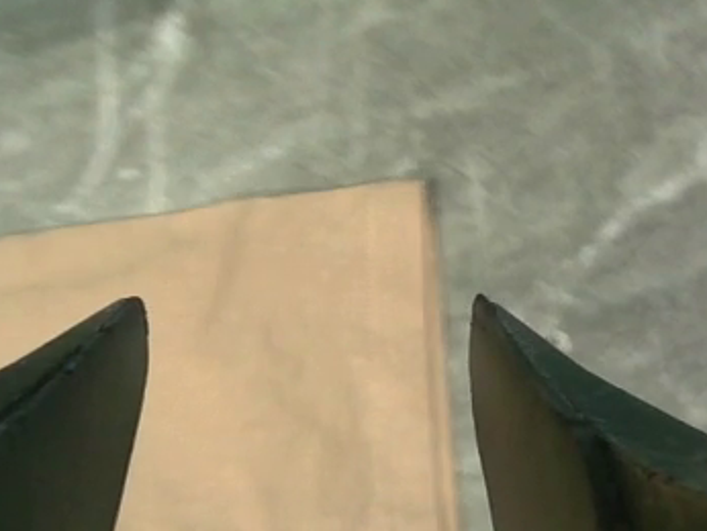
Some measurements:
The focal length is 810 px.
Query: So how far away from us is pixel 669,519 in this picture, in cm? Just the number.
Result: 6.2
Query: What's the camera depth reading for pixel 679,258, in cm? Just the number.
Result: 28.3
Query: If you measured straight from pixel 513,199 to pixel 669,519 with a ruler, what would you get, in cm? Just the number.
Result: 23.4
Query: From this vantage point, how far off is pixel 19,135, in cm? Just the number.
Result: 31.6
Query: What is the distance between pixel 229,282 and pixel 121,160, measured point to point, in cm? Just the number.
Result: 6.5
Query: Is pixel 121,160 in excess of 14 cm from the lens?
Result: Yes.
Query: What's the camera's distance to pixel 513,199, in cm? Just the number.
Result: 29.0
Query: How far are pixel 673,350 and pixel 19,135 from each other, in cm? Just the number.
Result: 26.1
